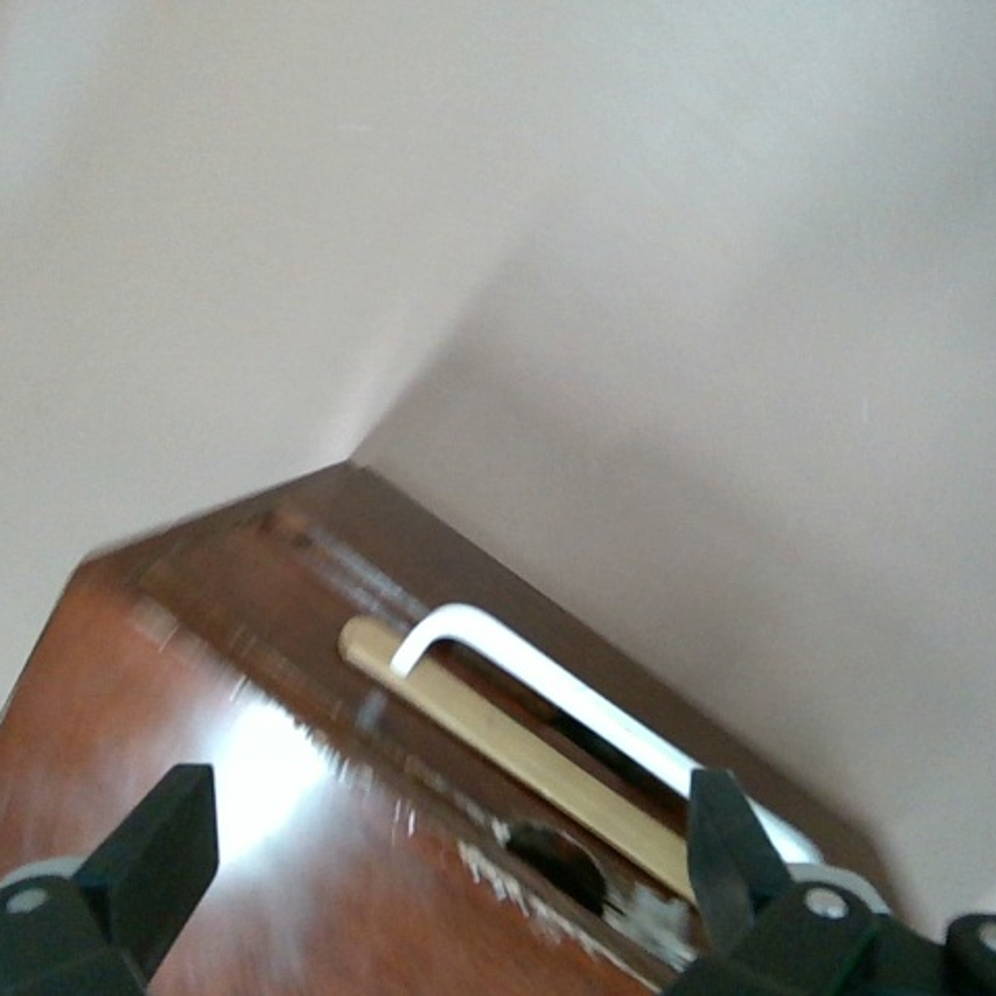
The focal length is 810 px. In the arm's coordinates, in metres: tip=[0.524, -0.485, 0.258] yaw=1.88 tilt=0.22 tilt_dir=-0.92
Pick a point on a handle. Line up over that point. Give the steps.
Handle: pixel (559, 675)
Spot straight below the gripper: (589, 544)
Error right in the picture ≈ 0.005 m (measured parallel to the ground, though from here the point appears left of the landing spot)
Error up in the picture ≈ -0.013 m
Picture right, in the arm's axes = (cos(yaw), sin(yaw)) = (cos(1.88), sin(1.88)) = (-0.304, 0.953)
Picture up, in the arm's axes = (-sin(yaw), cos(yaw)) = (-0.953, -0.304)
Move = error right × picture right + error up × picture up = 0.005 × (-0.304, 0.953) + (-0.013) × (-0.953, -0.304) = (0.011, 0.009) m
New position = tip + move = (0.524, -0.485) + (0.011, 0.009) = (0.535, -0.476) m
Distance to move = √(0.011² + 0.009²) = 0.014 m
Already lined up (within 0.02 m)? 0.014 < 0.02, so yes
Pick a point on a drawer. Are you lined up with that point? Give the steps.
Drawer: pixel (351, 872)
Spot straight below the gripper: (589, 544)
Error right in the picture ≈ -0.048 m
Error up in the picture ≈ -0.056 m
Picture right, in the arm's axes = (cos(yaw), sin(yaw)) = (cos(1.88), sin(1.88)) = (-0.304, 0.953)
Picture up, in the arm's axes = (-sin(yaw), cos(yaw)) = (-0.953, -0.304)
Move = error right × picture right + error up × picture up = -0.048 × (-0.304, 0.953) + (-0.056) × (-0.953, -0.304) = (0.068, -0.029) m
New position = tip + move = (0.524, -0.485) + (0.068, -0.029) = (0.592, -0.514) m
Distance to move = √(0.068² + (-0.029)²) = 0.074 m
Lined up (within 0.02 m)? 0.074 ≥ 0.02, so no
